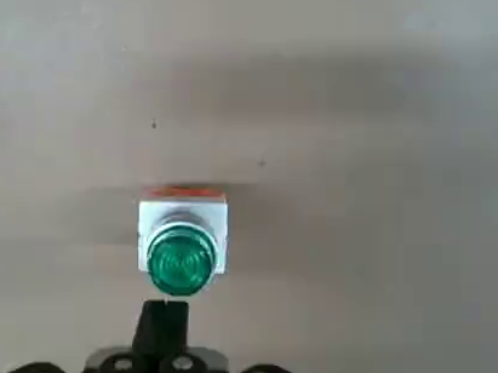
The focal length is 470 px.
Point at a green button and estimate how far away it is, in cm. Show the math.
Location: (182, 262)
Edge pixels: (148, 258), (213, 264)
Size in pixels = √((213 - 148)² + (264 - 258)²) = 65 px
Actual size ≈ 2.6 cm
Distance from the camera = focal length × actual size / size in pixels = 470 × 2.6 / 65 = 18.8 cm
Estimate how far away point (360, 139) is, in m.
0.236
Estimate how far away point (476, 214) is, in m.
0.244
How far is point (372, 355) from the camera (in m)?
0.262
